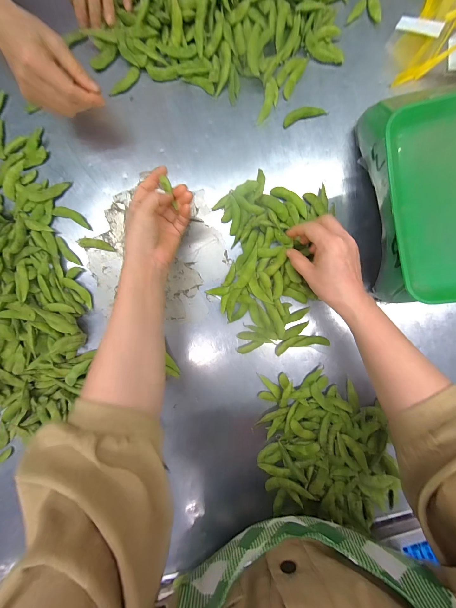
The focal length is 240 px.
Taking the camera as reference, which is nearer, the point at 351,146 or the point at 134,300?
the point at 134,300

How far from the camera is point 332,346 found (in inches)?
15.37

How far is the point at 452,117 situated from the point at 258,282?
0.936 ft

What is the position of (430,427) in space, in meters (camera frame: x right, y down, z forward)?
(0.205, 0.126, 0.242)

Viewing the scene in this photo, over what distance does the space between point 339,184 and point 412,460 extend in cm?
37.3

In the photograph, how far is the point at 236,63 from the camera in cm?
35.6

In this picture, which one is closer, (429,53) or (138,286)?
(138,286)

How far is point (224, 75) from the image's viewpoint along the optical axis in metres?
0.358

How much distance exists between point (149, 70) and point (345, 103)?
11.91 inches

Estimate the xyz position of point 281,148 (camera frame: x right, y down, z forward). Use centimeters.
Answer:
(8.4, -24.4, 37.3)

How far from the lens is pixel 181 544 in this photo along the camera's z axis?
38.8 centimetres

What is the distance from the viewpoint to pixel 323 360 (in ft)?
1.270

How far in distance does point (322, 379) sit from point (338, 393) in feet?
0.129

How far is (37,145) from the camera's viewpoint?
368mm

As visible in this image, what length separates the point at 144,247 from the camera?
0.945ft

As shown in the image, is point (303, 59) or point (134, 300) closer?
point (134, 300)

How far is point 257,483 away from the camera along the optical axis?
42.3cm

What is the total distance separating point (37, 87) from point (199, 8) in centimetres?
24.7

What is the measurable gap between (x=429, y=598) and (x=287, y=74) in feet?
1.946

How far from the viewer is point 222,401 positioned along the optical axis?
39.3 cm

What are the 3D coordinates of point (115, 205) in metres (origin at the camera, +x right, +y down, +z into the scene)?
(-0.178, -0.156, 0.379)
